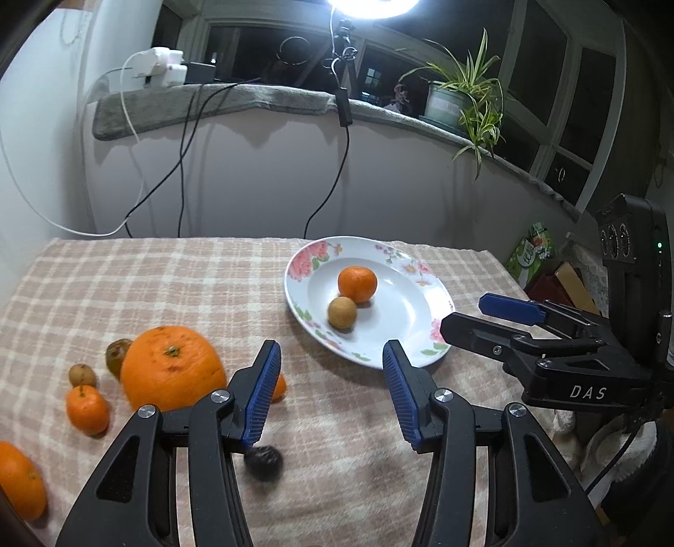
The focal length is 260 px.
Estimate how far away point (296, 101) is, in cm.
34.2
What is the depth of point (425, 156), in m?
0.462
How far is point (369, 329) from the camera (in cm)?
24.8
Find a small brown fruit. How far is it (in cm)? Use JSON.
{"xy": [342, 310], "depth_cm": 22.9}
